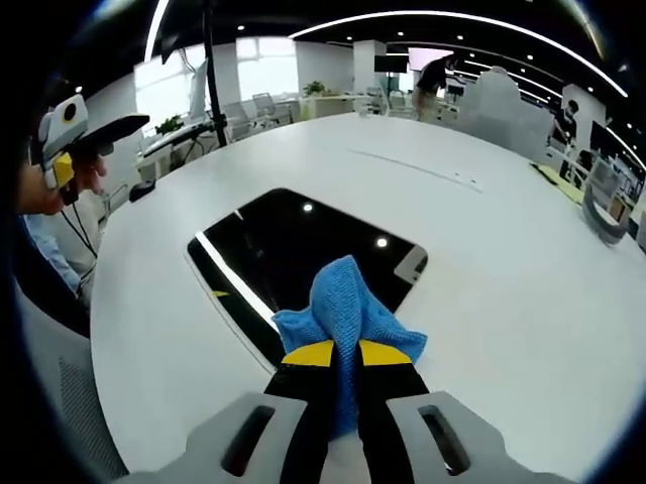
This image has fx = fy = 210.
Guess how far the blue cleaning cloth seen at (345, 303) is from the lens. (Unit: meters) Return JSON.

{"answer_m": 0.119}

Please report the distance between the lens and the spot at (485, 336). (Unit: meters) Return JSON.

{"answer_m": 0.124}

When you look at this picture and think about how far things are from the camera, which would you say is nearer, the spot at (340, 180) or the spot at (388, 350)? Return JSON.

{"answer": "spot at (388, 350)"}

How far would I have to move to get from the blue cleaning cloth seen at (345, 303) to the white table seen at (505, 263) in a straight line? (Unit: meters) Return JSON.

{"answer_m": 0.186}

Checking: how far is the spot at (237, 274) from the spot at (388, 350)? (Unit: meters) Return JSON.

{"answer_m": 0.146}

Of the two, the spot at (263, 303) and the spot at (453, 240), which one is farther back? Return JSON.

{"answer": "spot at (453, 240)"}

